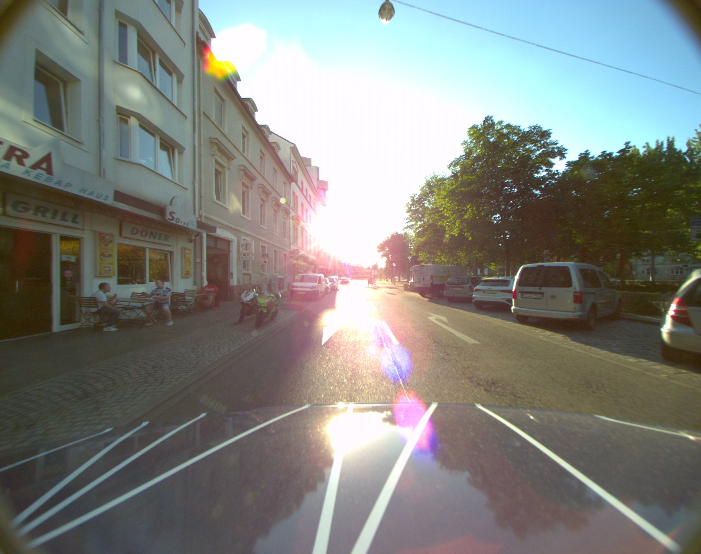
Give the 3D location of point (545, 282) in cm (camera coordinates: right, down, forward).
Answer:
(531, 9, 674)

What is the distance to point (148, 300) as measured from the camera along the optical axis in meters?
7.47

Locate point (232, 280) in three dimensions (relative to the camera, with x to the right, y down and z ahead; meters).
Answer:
(-6.85, 0.07, 14.10)

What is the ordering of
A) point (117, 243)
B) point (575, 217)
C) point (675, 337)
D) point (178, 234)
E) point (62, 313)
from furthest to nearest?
point (575, 217) > point (178, 234) > point (117, 243) > point (62, 313) > point (675, 337)

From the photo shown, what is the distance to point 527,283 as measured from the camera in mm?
7030

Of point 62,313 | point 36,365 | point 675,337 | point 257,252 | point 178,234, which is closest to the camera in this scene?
point 675,337

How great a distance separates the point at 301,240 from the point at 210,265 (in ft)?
58.9

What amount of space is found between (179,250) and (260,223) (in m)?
8.63

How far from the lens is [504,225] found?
12582mm

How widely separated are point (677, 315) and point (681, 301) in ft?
0.85

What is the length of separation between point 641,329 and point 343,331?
8631 mm

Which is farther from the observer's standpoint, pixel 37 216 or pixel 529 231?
pixel 529 231

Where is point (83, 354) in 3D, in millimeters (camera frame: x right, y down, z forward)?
(-5485, 1532, 5029)

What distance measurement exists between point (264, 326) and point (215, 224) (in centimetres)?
694

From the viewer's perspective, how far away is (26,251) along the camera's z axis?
947 centimetres

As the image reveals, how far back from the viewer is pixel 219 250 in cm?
1282

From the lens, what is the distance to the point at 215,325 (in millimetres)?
8340

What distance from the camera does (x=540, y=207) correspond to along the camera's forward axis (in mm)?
12213

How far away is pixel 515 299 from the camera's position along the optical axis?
7395 mm

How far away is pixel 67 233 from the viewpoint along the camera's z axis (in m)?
6.09

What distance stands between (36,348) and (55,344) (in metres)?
0.28

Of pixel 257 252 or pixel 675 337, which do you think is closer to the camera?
pixel 675 337

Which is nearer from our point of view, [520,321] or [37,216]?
[37,216]
